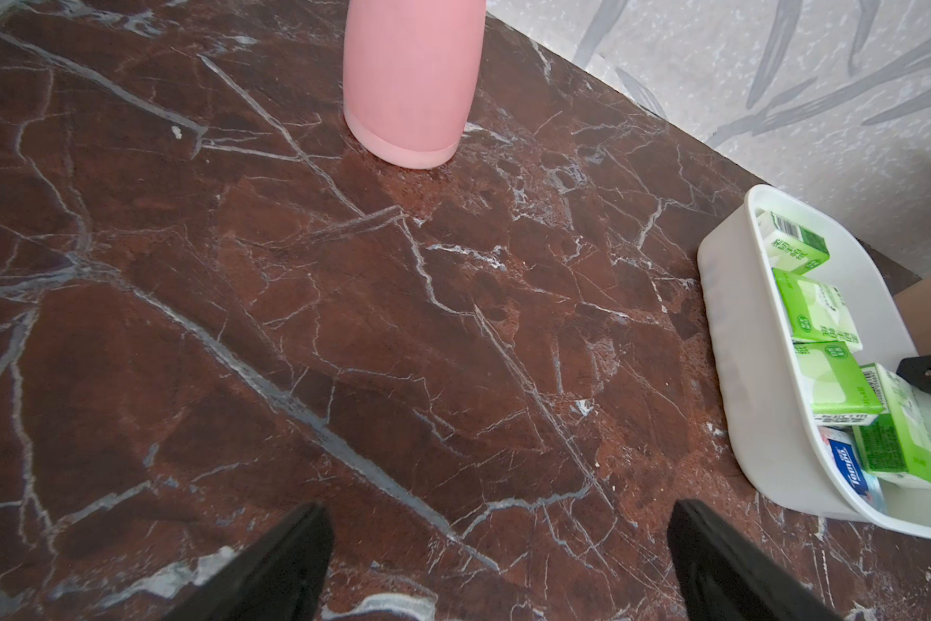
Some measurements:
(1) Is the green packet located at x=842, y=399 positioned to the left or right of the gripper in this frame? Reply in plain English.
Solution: Right.
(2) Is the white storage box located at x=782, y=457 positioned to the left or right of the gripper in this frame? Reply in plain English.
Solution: Right.
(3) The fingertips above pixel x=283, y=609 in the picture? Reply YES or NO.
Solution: YES.
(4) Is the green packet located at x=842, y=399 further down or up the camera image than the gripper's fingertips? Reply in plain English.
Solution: The green packet located at x=842, y=399 is further up in the camera image.
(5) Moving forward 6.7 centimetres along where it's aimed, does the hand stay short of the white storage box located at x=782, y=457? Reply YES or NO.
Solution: YES
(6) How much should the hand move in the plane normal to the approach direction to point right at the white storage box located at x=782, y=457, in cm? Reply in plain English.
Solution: It's 17.4 centimetres to the right and 8.2 centimetres down in the gripper's frame.
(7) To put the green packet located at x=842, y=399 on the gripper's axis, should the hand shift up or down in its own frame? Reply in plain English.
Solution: In the gripper frame, the vertical direction toward the green packet located at x=842, y=399 is down.
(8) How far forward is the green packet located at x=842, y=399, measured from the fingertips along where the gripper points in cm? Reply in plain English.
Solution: About 13.1 centimetres.
